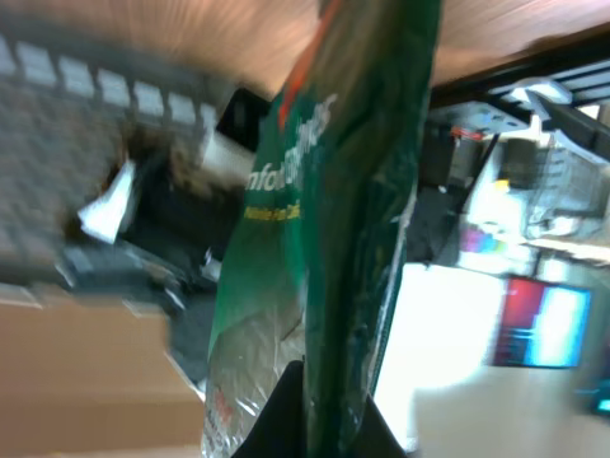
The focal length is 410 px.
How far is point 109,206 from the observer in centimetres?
22.0

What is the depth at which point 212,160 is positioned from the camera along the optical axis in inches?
10.39

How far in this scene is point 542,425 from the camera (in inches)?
124.62

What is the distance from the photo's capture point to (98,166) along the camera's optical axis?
444mm

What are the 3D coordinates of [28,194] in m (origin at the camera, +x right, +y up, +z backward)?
(-0.275, 0.035, -0.419)

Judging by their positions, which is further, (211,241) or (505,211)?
(505,211)

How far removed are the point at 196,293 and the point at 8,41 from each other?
32.7 cm

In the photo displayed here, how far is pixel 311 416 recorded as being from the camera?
6.8 cm

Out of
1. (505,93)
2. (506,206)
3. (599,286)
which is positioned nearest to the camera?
(505,93)

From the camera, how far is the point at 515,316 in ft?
4.79

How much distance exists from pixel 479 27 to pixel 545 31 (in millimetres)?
40

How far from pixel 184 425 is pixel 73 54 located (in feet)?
2.84

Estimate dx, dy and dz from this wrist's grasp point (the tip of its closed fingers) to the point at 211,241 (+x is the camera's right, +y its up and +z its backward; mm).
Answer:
(-60, 27, -157)

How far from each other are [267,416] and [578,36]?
29.7 cm

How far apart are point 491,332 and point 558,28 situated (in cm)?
137.6

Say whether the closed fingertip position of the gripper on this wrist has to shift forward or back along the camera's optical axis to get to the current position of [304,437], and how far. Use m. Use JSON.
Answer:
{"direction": "back", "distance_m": 0.027}

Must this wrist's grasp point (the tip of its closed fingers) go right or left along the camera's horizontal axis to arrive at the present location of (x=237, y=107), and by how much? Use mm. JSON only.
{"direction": "left", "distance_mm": 47}

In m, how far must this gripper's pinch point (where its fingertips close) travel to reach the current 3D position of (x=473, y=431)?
3.52

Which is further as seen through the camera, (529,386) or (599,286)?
(529,386)

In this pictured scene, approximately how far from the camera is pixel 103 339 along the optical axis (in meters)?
0.92

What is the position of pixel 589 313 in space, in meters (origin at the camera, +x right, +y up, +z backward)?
(1.152, -0.342, -1.611)

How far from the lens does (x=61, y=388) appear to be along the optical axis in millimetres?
898

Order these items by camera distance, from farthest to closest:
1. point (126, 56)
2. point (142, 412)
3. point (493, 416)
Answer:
point (493, 416) > point (142, 412) > point (126, 56)

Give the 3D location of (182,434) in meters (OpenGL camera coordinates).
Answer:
(-0.294, -0.494, -1.000)

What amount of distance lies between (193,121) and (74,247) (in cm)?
22.8

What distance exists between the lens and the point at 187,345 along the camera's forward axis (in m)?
0.32

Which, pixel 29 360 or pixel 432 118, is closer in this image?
pixel 432 118
